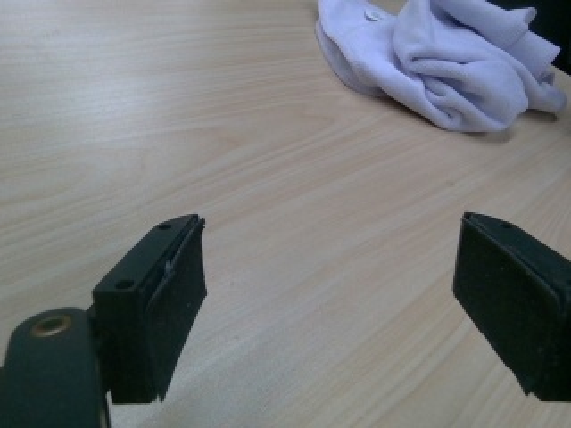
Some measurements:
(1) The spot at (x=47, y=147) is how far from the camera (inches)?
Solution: 7.7 inches
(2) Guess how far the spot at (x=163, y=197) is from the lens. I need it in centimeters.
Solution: 19.6 centimeters
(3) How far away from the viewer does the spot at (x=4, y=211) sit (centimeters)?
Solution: 16.8 centimeters
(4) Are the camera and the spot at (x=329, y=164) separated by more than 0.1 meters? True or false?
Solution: true
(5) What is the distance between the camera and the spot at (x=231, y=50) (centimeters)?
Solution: 30.9 centimeters
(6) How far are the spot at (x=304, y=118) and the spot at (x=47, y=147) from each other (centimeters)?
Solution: 16.0 centimeters
